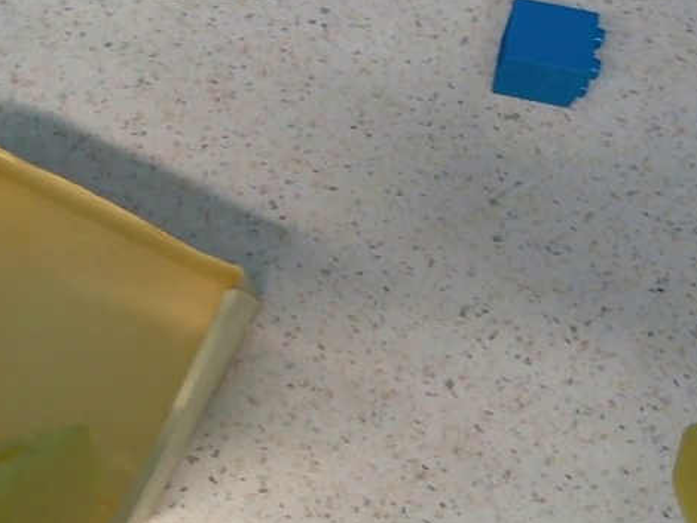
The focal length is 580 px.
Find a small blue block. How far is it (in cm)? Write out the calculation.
Position in the image: (547, 52)
Endpoints: (541, 101), (559, 5)
Size in the image = √((559 − 541)² + (101 − 5)²) = 98 px
Physical size ≈ 4.3 cm
Distance = focal length × physical size / size in the image = 580 × 4.3 / 98 = 25.4 cm
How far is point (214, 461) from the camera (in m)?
0.238
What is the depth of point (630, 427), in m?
0.240
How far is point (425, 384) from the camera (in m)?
0.246
